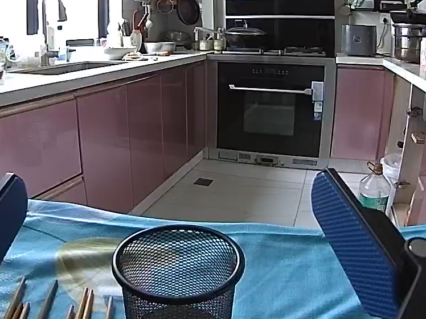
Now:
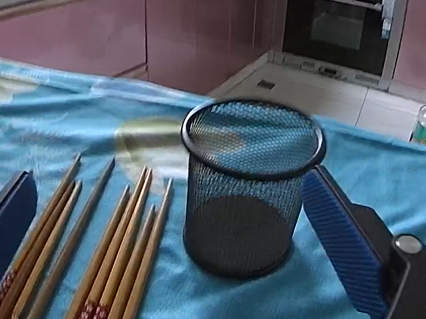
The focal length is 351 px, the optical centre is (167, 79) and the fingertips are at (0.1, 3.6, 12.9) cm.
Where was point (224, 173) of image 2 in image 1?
[155, 299]
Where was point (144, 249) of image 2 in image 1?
out of view
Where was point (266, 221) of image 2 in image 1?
out of view
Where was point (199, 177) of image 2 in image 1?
[133, 304]
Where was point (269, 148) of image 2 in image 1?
[192, 269]
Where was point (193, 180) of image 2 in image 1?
[128, 306]
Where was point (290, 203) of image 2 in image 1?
[221, 313]
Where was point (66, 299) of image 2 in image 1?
out of view
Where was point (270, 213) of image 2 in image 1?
out of view
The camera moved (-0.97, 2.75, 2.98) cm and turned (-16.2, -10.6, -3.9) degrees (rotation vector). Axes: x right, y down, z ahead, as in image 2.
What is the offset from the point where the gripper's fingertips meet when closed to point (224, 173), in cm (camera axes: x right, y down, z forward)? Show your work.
Match in image 1: (155, 299)
Lens distortion: too large to triangulate
Depth by eye ≈ 17.4 cm
Right of the camera ≈ 2.9 cm
Down from the camera ≈ 4.8 cm
Offset = (right, down, depth) - fingertips = (2.9, 4.8, 17.4) - (0.1, 3.6, 12.9) = (2.8, 1.2, 4.5) cm
Between the fingers? no
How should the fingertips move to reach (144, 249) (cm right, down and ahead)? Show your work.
Match in image 1: out of view, so can't triangulate
Depth by eye ≈ 23.4 cm
Right of the camera ≈ -1.6 cm
Down from the camera ≈ 12.4 cm
Offset = (right, down, depth) - fingertips = (-1.6, 12.4, 23.4) - (0.1, 3.6, 12.9) = (-1.7, 8.8, 10.5) cm
Between the fingers? no
